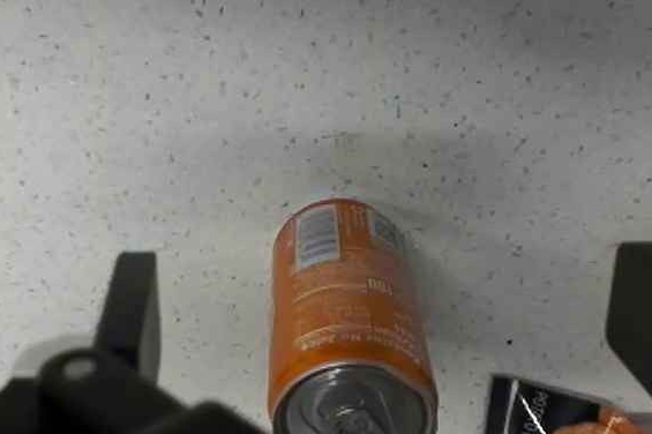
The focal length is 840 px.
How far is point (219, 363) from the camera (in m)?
0.401
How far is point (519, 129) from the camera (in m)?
0.335
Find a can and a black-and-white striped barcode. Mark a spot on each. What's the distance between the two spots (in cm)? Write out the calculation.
Can: at (353, 394), depth ≈ 26.7 cm
Black-and-white striped barcode: at (317, 232), depth ≈ 33.0 cm
Difference in the image plane ≈ 4.8 cm
Depth difference = 33.0 − 26.7 = 6.3 cm
Total distance = √(difference in the image plane² + depth difference²) = √(4.8² + 6.3²) = 7.9 cm
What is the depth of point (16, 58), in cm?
32.9
